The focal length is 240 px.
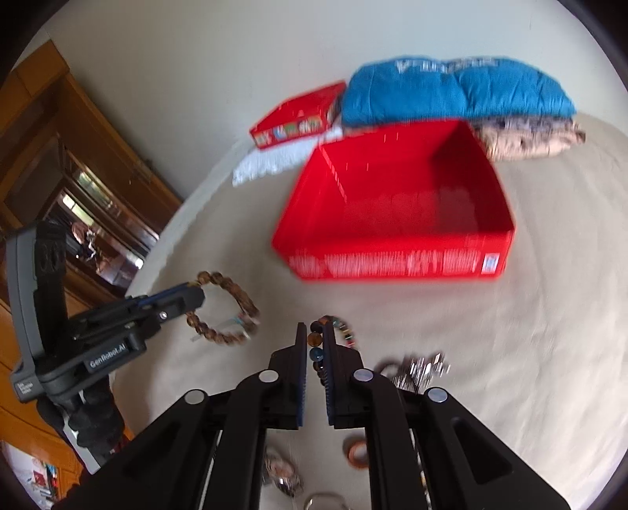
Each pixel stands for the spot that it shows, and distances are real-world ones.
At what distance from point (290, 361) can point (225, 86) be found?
3.175 ft

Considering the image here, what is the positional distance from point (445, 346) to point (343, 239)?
0.18 meters

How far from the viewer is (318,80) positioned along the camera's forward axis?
57.0 cm

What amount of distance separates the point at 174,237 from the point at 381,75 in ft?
2.15

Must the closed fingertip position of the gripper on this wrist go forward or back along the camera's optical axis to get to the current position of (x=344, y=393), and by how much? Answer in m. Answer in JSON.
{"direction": "back", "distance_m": 0.060}

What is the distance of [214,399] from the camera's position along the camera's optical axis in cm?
6.3

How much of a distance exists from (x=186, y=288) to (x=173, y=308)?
21 mm

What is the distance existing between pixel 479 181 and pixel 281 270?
0.959 ft

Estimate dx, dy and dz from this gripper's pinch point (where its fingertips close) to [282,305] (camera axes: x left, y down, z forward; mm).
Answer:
(41, 11, 168)

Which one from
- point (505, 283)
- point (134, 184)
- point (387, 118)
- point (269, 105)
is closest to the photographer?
point (505, 283)

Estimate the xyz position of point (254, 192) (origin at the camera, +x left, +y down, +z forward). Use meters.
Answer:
(0.130, -0.167, 0.507)

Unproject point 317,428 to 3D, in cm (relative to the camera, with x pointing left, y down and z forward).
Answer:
(-0.3, 15.5, 19.4)

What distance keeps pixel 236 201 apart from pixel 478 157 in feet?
1.60

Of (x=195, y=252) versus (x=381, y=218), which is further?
(x=195, y=252)

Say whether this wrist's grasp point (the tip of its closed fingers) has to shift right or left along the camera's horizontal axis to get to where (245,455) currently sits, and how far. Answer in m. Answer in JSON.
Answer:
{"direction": "left", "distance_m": 0.016}

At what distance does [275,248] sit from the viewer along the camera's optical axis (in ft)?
0.84

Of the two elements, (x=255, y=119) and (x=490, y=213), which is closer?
(x=490, y=213)

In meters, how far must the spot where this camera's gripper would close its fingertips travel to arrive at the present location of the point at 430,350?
0.13

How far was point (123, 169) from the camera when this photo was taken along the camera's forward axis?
3.643 ft

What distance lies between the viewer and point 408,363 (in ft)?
0.64

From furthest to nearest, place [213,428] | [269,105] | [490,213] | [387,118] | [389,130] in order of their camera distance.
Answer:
[269,105] → [387,118] → [389,130] → [490,213] → [213,428]

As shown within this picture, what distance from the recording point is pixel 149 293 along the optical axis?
0.49 metres

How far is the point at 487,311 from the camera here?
18.4 cm

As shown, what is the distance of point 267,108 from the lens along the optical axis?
716mm

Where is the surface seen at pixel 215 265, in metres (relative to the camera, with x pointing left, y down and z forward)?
(0.178, -0.003, 0.413)

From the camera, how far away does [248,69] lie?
1.917ft
